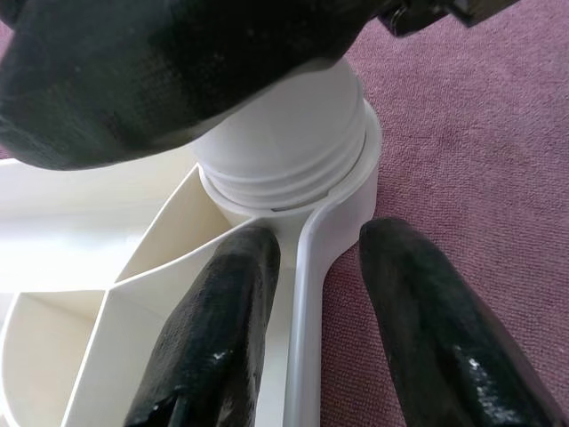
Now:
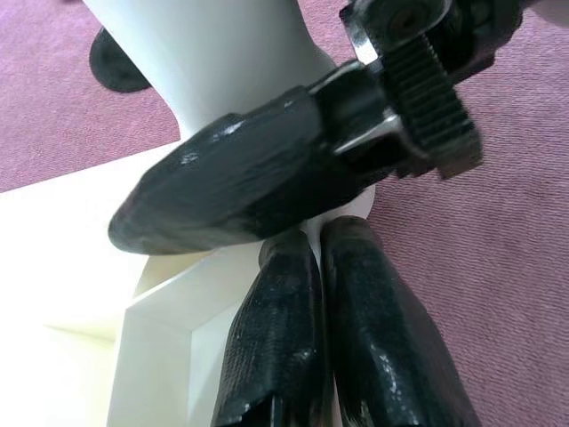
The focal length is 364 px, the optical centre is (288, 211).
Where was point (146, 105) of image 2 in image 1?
hidden
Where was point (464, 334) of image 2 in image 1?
hidden
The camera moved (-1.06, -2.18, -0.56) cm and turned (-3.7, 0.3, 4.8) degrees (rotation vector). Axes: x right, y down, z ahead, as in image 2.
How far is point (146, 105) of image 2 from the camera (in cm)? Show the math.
In image 1: hidden, so can't triangulate
Estimated depth ≈ 27.1 cm
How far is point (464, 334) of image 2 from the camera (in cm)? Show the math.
In image 1: hidden, so can't triangulate
Estimated depth ≈ 12.7 cm
